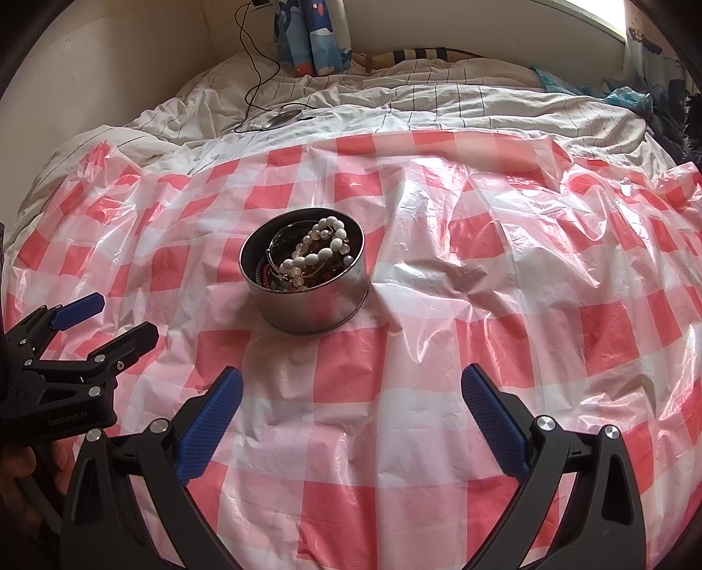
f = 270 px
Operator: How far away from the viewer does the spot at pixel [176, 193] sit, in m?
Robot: About 0.367 metres.
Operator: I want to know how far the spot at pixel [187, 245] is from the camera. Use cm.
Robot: About 27.0 centimetres from the camera.
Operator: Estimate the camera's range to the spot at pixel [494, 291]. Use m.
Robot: Roughly 0.184 metres.
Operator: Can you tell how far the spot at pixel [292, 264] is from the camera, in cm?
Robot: I'd estimate 18.8 centimetres.
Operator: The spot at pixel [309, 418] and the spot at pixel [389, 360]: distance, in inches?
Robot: That's roughly 2.5 inches.
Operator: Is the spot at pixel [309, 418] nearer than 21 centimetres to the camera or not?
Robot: Yes
